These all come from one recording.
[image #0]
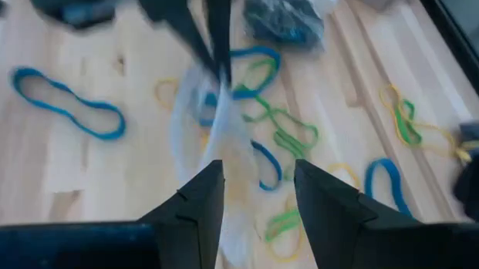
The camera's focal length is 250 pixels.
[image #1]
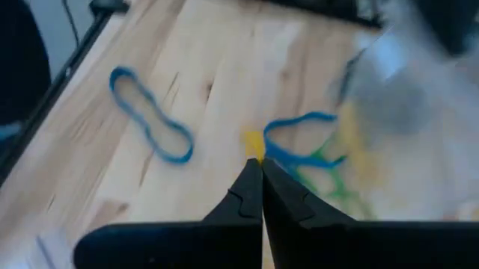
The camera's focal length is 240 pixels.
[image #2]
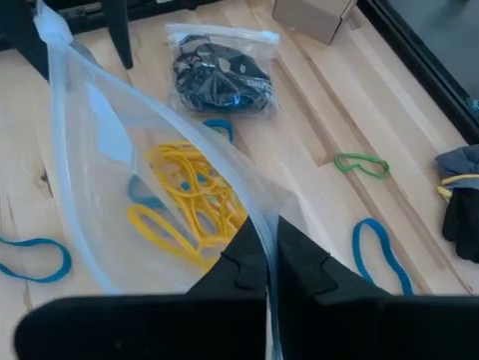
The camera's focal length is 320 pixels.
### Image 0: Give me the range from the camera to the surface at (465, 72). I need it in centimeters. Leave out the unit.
41.9

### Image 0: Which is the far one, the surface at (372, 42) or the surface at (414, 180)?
surface at (372, 42)

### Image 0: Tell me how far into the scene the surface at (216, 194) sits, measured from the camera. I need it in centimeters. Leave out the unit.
8.0

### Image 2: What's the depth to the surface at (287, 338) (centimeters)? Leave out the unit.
8.1

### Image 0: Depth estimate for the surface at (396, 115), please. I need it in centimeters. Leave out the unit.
37.0

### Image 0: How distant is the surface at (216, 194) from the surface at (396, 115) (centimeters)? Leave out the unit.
38.1

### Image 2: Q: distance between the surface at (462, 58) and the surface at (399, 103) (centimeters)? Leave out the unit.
166.9

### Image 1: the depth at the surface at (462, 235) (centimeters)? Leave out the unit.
3.5

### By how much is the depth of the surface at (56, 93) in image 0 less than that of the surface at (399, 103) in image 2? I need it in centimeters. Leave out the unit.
15.5

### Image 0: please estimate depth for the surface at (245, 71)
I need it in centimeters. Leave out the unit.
37.0

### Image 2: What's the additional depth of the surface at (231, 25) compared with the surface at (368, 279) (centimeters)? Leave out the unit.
14.3

